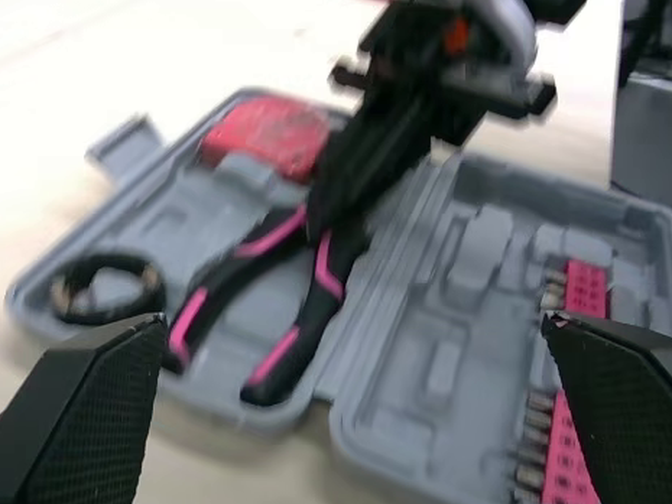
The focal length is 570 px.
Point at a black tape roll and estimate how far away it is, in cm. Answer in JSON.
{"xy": [72, 279], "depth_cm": 22.2}
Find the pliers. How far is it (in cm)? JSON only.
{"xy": [278, 236], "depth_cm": 24.3}
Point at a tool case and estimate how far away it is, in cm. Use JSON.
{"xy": [432, 358], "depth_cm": 21.4}
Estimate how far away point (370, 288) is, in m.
0.230
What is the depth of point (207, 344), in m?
0.214
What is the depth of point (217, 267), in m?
0.227
